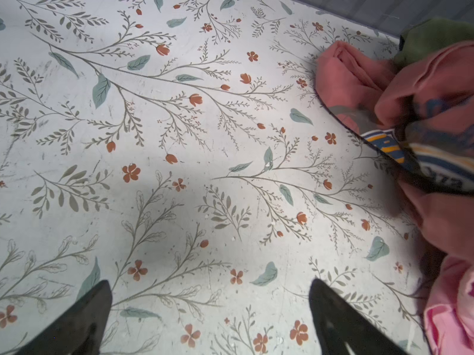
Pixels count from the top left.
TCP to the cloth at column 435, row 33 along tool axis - 0.203 metres
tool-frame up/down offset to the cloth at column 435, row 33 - 0.123 metres up
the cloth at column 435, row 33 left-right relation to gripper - Right
